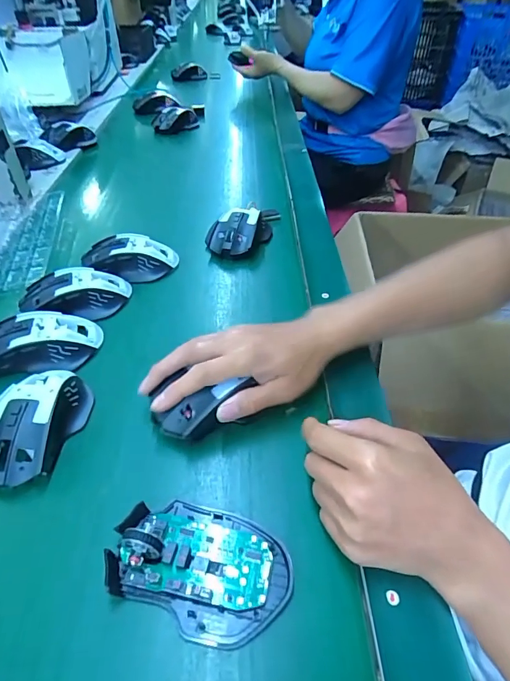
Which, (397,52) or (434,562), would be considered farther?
(397,52)

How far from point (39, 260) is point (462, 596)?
54.5 cm

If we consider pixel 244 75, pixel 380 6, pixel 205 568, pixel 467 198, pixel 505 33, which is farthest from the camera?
pixel 505 33

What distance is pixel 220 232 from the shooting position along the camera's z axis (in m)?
0.54

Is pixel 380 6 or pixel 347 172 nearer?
pixel 380 6

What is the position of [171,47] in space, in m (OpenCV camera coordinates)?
(-0.368, -1.295, 1.805)

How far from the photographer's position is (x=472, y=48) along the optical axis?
190.7 centimetres

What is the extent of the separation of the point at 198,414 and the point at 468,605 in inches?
8.35

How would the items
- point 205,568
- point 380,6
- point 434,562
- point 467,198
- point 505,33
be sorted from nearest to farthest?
1. point 434,562
2. point 205,568
3. point 380,6
4. point 467,198
5. point 505,33

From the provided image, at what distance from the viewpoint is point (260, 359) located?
0.33 metres

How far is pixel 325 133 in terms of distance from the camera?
1.17m

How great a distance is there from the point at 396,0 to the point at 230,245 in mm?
767

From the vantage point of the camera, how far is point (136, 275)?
0.50m

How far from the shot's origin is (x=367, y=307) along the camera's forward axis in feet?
1.23

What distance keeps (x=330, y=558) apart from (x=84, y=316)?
334 millimetres

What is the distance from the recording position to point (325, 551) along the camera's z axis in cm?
30.8

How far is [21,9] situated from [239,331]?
120.3 cm

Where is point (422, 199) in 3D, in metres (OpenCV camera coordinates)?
(0.616, -0.519, 1.498)

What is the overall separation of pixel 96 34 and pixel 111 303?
3.268 feet

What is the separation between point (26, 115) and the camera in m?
0.87

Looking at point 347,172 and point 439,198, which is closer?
point 347,172

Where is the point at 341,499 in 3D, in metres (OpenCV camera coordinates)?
(0.054, 0.098, 0.252)

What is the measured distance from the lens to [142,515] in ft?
0.94
